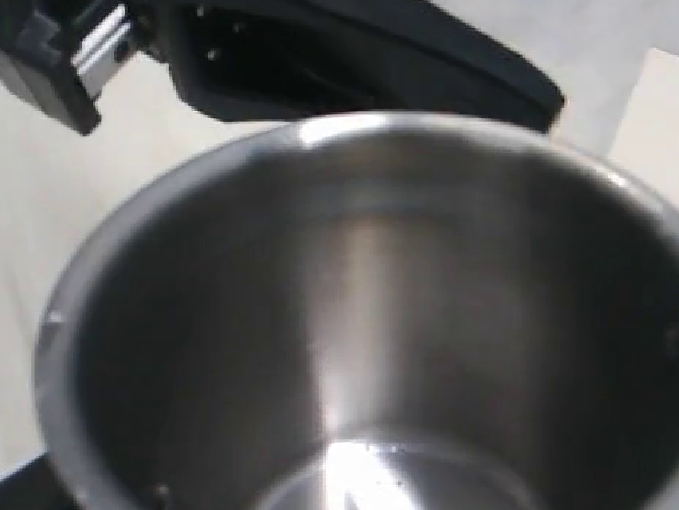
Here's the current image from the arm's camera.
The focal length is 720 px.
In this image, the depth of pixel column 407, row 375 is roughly 0.133 m.
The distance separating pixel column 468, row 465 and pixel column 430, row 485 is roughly 0.008 m.
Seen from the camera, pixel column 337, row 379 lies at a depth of 0.134 m.
